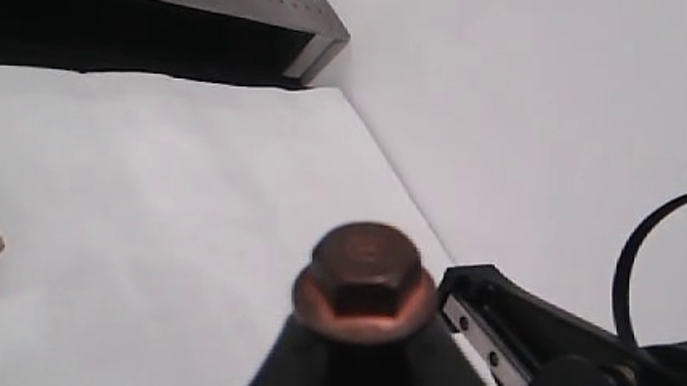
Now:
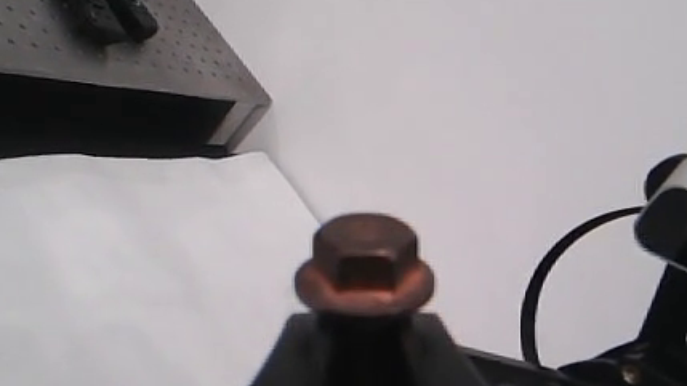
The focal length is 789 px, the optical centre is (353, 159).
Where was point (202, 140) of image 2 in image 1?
[279, 70]
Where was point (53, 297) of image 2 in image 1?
[134, 210]
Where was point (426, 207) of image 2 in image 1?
[501, 155]
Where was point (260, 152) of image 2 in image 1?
[335, 88]
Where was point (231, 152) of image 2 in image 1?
[306, 86]
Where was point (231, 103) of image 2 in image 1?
[310, 35]
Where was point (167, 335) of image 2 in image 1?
[239, 258]
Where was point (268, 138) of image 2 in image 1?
[343, 74]
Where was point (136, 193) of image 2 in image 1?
[214, 117]
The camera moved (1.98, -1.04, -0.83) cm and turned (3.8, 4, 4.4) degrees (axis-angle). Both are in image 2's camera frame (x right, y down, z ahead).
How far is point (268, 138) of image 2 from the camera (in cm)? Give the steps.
Match in image 1: (343, 74)
Lens distortion: small
Without the rotation = (343, 74) rotated by (-3.8, -4, -4.4) degrees = (283, 130)
Shift in x = 283 - 268 = 15 px
Pixels from centre = 283 - 353 = -70 px
Depth = (focal length * move right - pixels from centre * move ahead) / shift = (789 * 1.98 - (-70) * (-0.83)) / 15 = (1562.22 - 58.1) / 15 = 1504.12 / 15 = 100.3 cm
